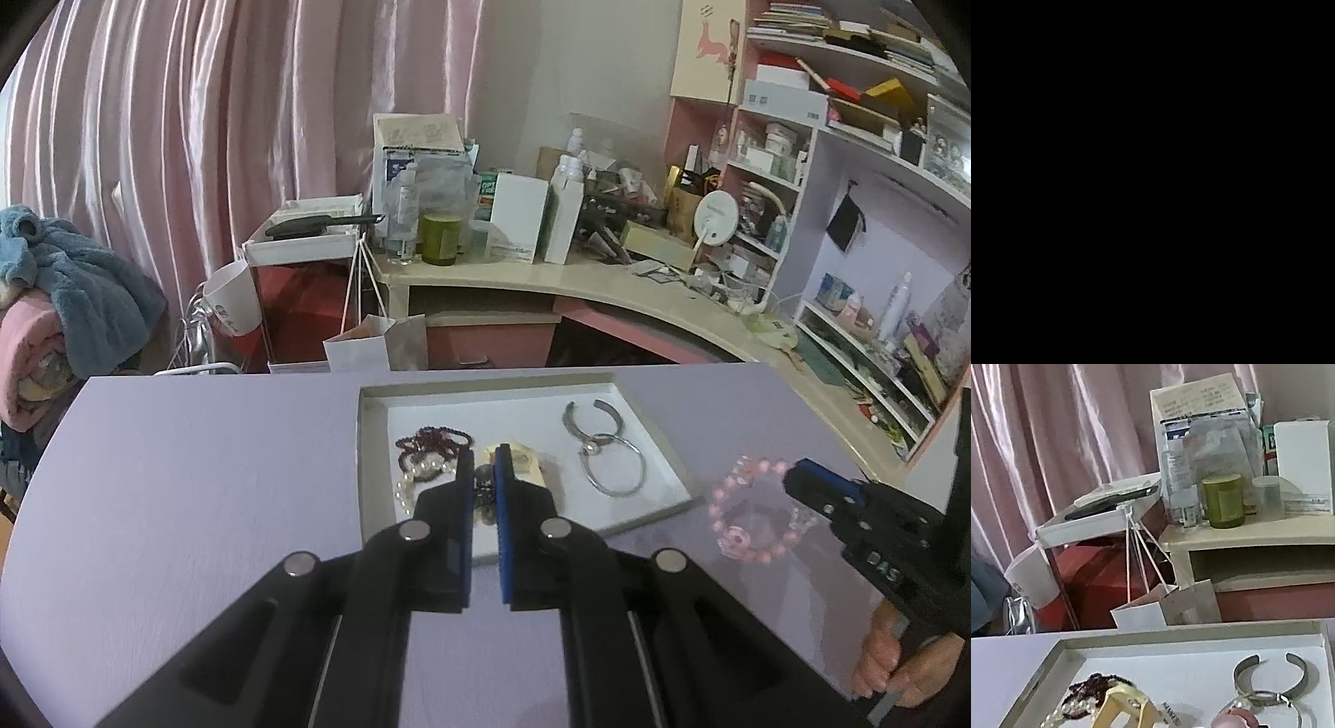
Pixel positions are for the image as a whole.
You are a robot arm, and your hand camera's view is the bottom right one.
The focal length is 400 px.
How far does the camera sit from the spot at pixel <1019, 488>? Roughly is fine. 113 centimeters
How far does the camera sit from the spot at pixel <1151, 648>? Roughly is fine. 42 centimeters
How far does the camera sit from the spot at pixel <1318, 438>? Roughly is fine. 69 centimeters
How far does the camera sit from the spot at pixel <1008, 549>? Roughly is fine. 125 centimeters
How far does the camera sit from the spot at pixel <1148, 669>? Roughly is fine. 40 centimeters
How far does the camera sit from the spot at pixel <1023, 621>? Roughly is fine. 96 centimeters
